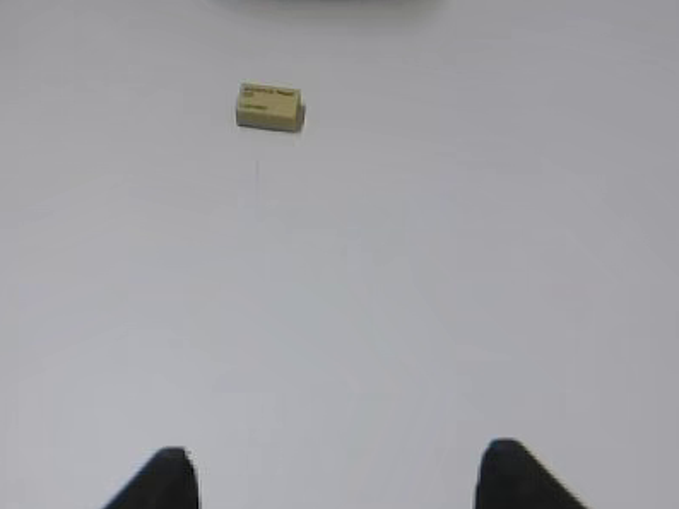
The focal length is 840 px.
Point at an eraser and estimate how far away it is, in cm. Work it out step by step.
Pixel: (265, 108)
Edge pixels: (238, 103), (303, 112)
Size in pixels = √((303 - 238)² + (112 - 103)²) = 66 px
Real size ≈ 3.4 cm
Distance from the camera = focal length × real size / size in pixels = 840 × 3.4 / 66 = 43.3 cm
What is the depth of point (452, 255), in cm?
40.2
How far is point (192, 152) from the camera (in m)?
0.430
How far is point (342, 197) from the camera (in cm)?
41.9
